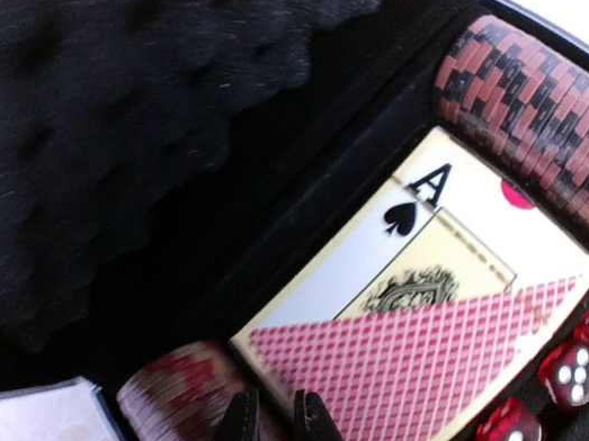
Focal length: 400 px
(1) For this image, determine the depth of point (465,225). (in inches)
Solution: 4.0 inches
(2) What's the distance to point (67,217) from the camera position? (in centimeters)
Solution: 8.2 centimeters
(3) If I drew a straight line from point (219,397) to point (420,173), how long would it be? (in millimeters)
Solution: 85 millimeters
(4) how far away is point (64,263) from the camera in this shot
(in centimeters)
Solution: 9.3 centimeters
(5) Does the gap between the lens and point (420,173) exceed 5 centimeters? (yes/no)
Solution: yes
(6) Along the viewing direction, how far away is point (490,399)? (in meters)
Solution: 0.088 meters
